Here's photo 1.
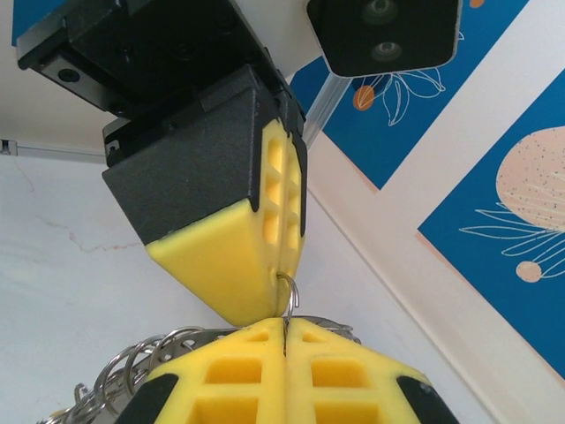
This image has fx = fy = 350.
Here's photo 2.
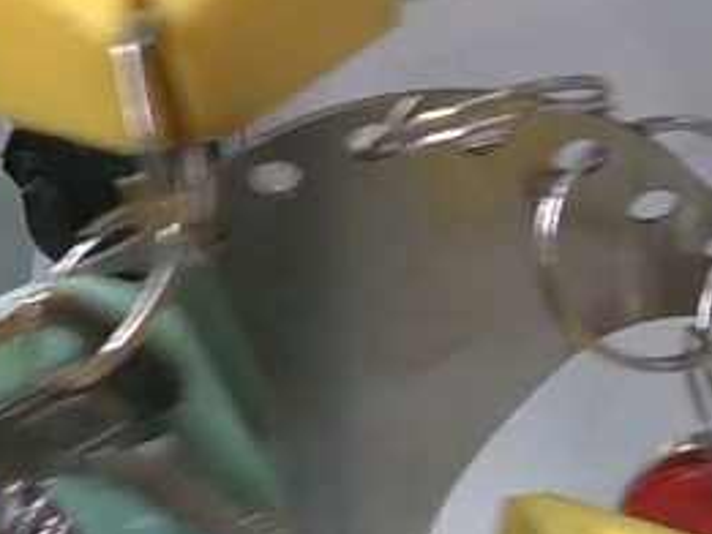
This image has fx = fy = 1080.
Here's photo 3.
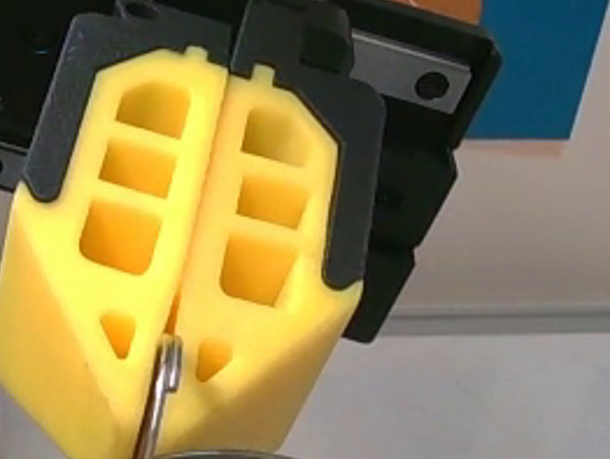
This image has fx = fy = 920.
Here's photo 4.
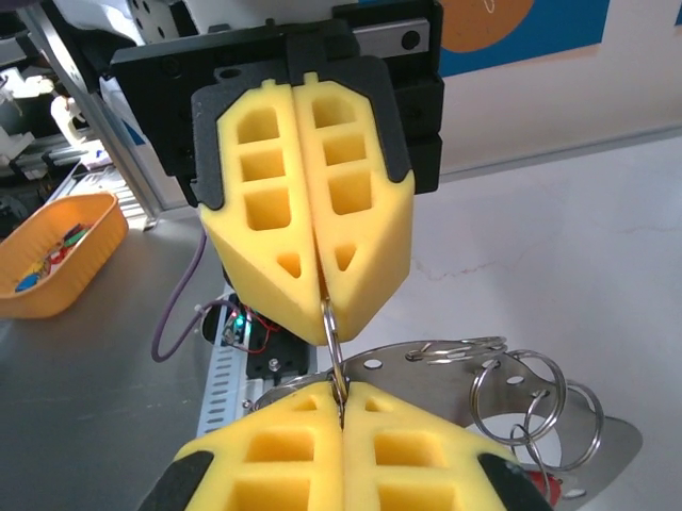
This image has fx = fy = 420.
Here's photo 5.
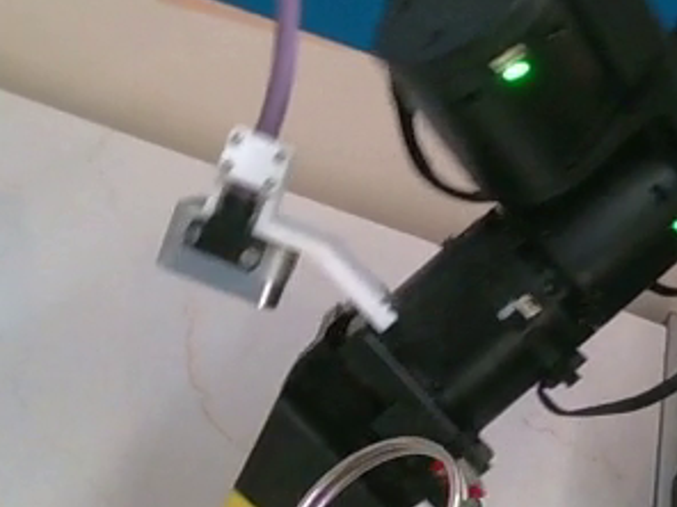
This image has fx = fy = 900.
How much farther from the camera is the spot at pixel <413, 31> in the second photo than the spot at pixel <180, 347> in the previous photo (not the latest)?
134 mm
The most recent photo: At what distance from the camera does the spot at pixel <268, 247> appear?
288 mm
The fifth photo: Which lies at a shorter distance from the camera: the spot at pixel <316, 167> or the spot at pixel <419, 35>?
The spot at pixel <419, 35>
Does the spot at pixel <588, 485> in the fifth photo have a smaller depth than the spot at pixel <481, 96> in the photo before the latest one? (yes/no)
Yes
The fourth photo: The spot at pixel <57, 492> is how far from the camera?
414 mm
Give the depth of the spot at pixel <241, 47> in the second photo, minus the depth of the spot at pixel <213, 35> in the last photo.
-687 mm
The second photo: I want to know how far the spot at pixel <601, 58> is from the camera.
600 mm
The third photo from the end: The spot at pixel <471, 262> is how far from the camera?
892 mm
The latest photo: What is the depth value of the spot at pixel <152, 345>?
572 mm
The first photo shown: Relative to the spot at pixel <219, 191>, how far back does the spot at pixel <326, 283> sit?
558 mm
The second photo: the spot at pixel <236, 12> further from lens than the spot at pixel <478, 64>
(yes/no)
No
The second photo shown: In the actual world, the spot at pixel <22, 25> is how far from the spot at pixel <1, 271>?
532 mm
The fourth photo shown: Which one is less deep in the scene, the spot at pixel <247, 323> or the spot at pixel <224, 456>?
The spot at pixel <224, 456>
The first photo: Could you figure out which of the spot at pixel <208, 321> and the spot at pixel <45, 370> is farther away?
The spot at pixel <208, 321>
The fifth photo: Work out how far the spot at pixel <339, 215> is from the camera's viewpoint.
761 mm
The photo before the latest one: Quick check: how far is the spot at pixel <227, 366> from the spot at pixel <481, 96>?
574 mm
